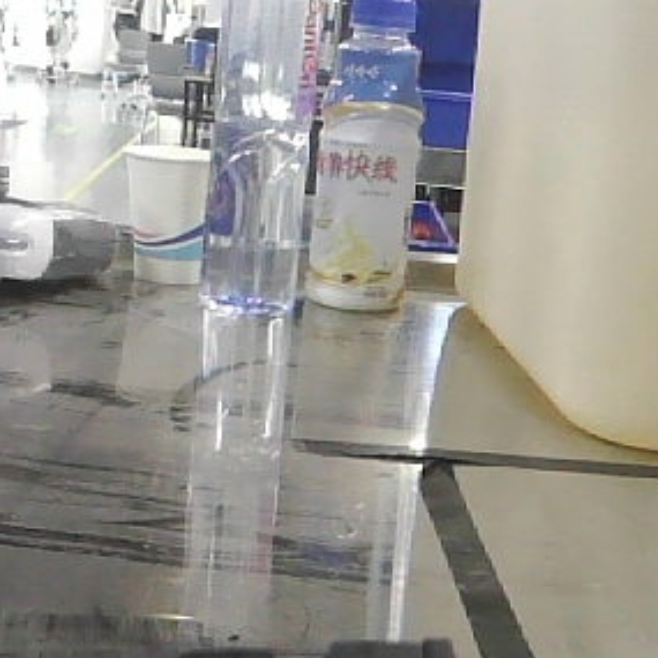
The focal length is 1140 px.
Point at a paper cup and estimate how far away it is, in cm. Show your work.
Location: (167, 215)
Edges: (167, 144), (167, 282)
Apparent size = 282 - 144 = 138 px
Physical size ~ 8.7 cm
Distance = focal length * physical size / apparent size = 1140 * 8.7 / 138 = 71.9 cm
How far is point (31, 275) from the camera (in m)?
0.63
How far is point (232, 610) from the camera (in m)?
0.33
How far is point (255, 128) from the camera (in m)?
0.67
